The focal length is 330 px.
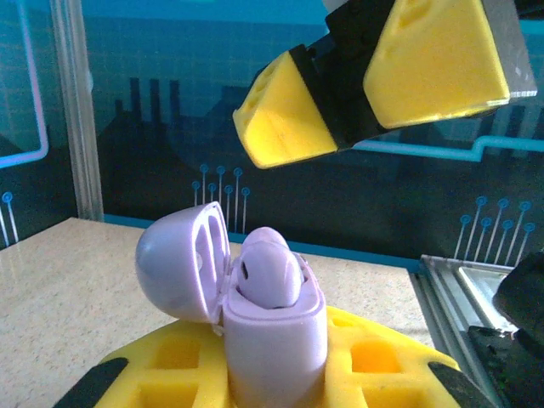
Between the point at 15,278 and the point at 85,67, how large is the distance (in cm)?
42.2

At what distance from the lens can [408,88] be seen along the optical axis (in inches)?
3.63

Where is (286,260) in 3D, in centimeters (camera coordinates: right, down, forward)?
(0.3, 1.1, 6.4)

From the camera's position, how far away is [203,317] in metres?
0.060

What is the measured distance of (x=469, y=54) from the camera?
0.089 meters

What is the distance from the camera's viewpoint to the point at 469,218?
0.610 m

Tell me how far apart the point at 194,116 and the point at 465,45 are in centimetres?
62.2

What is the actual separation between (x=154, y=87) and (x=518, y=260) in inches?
30.62

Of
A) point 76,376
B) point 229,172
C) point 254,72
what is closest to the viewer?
point 76,376

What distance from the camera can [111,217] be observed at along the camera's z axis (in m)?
0.765

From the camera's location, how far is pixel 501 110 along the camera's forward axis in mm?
548

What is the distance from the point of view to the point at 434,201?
0.615 meters

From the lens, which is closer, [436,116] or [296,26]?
[436,116]

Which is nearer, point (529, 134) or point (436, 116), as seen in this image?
point (436, 116)

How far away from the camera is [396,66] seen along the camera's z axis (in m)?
0.090

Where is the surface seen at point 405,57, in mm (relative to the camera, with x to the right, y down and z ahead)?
(37, -40, 90)

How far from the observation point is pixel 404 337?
0.070 meters

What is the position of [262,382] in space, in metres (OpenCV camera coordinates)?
(-0.002, 0.031, 0.057)

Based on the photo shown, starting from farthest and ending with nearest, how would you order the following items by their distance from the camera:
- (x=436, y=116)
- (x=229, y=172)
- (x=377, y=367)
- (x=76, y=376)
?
(x=229, y=172) → (x=76, y=376) → (x=436, y=116) → (x=377, y=367)

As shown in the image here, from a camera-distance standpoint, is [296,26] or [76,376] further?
[296,26]

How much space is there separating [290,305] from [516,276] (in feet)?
1.202

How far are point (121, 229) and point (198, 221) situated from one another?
68.6cm

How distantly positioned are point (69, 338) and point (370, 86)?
0.445 m
